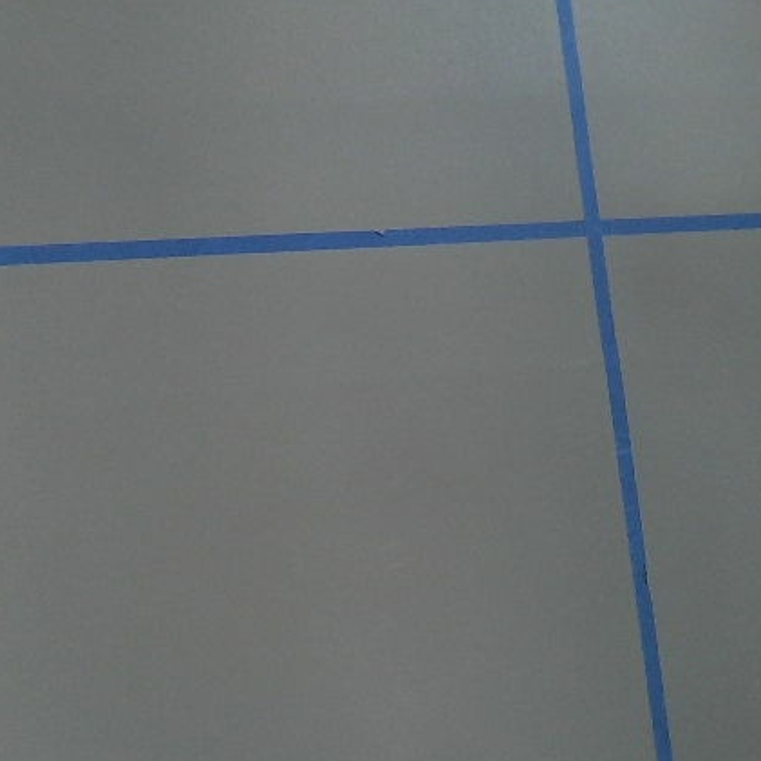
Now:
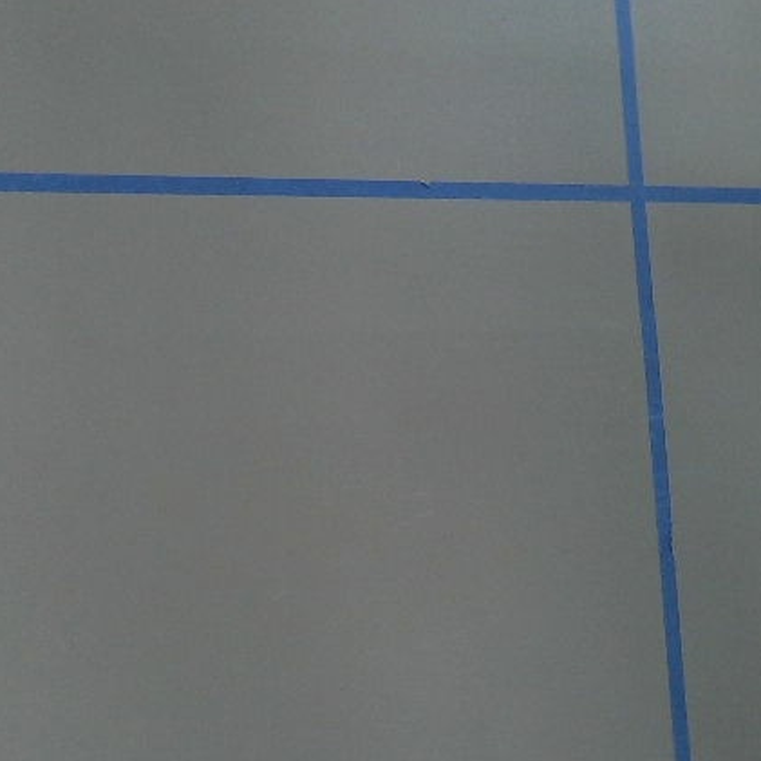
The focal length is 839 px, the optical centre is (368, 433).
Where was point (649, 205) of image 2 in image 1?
[606, 239]
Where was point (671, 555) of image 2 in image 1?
[647, 589]
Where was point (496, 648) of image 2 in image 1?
[475, 693]
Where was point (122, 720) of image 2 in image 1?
out of view
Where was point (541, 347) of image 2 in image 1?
[505, 389]
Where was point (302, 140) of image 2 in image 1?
[254, 196]
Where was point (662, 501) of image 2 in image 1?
[635, 535]
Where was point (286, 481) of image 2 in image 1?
[255, 540]
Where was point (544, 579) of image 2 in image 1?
[521, 621]
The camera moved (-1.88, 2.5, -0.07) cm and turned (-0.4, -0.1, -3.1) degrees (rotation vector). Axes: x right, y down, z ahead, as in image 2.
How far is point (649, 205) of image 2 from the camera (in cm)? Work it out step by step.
In image 1: (606, 239)
Lens distortion: small
With the camera's turn undone = (606, 239) rotated by (0.4, 0.1, 3.1) degrees = (618, 246)
Disparity in y = 246 − 205 = 41 px
Pixels from centre = 246 − 433 = -187 px
Depth = (focal length × move down − pixels from centre × move ahead) ÷ disparity = (839 × 2.5 − (-187) × (-0.07)) ÷ 41 = (2097.5 − 13.09) ÷ 41 = 2084.41 ÷ 41 = 50.8 cm
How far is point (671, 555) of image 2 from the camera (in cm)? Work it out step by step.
In image 1: (647, 589)
Lens distortion: small
With the camera's turn undone = (647, 589) rotated by (0.4, 0.1, 3.1) degrees = (640, 598)
Disparity in y = 598 − 555 = 43 px
Pixels from centre = 598 − 433 = 165 px
Depth = (focal length × move down − pixels from centre × move ahead) ÷ disparity = (839 × 2.5 − 165 × (-0.07)) ÷ 43 = (2097.5 − (-11.55)) ÷ 43 = 2109.05 ÷ 43 = 49.0 cm
